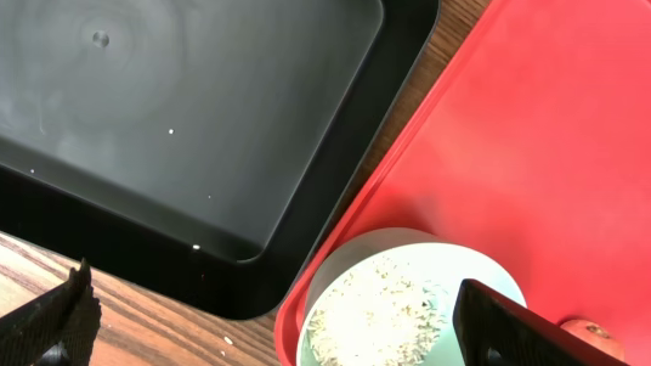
The separation between the fingertips and the black tray at 145,85 measures 0.144 metres.
